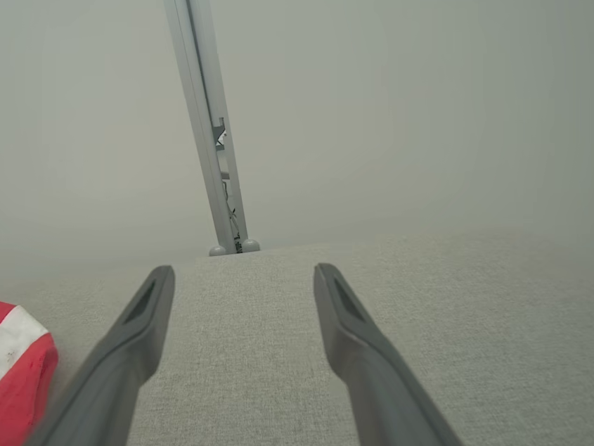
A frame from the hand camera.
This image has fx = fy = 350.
Q: Estimate how far from the lens the point at (592, 335) is. Measure in cm. Answer in JSON.
A: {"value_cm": 27.1}
Q: In this picture, how far from the camera is the point at (373, 86) (cm)? Answer in JSON.
A: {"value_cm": 65.5}
Q: How do the point at (236, 343) and the point at (254, 404) compare, which is closer to the camera? Answer in JSON.
A: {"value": "point at (254, 404)"}
Q: Camera distance of the point at (242, 274) (cm)? Answer in JSON.
A: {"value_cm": 39.4}
Q: Looking at this photo, what's the depth of the point at (506, 126) (cm)? Answer in JSON.
A: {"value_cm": 71.0}
Q: 100 centimeters — is the point at (414, 186) closer than that to the camera? Answer in JSON.
A: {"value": true}
Q: Distance, the point at (373, 86) to the point at (506, 126) (cm)? Answer in JSON.
A: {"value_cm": 26.3}
Q: Not the pixel distance, the real one: how far is the point at (236, 343) from the point at (254, 404) (cm)? Answer in JSON.
A: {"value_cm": 6.2}
